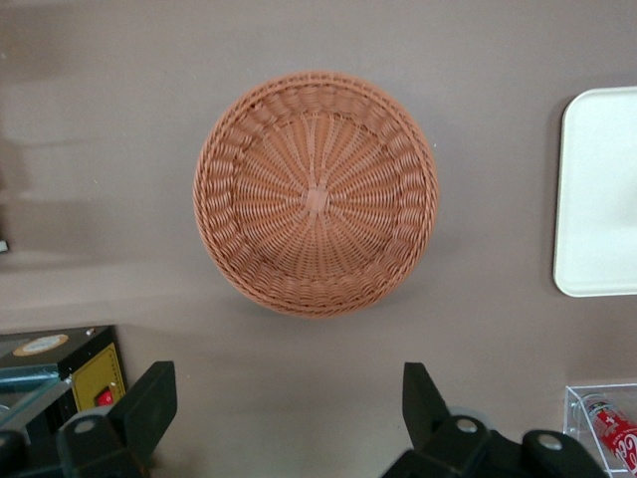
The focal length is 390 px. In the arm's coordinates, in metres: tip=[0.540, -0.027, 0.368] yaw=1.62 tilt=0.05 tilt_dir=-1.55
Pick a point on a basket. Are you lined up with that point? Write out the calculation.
Basket: at (317, 194)
Spot straight below the gripper: (324, 239)
Offset right in the image ≈ -0.009 m
Offset up in the image ≈ 0.060 m
Image right, in the arm's axes = (cos(yaw), sin(yaw)) = (cos(1.62), sin(1.62)) = (-0.049, 0.999)
Image up, in the arm's axes = (-sin(yaw), cos(yaw)) = (-0.999, -0.049)
Move = offset right × image right + offset up × image up = -0.009 × (-0.049, 0.999) + 0.060 × (-0.999, -0.049) = (-0.059, -0.012) m
Goal = tip + move = (0.540, -0.027) + (-0.059, -0.012) = (0.481, -0.039) m
Distance to move = √((-0.059)² + (-0.012)²) = 0.060 m
Lined up (within 0.02 m)? 0.060 ≥ 0.02, so no
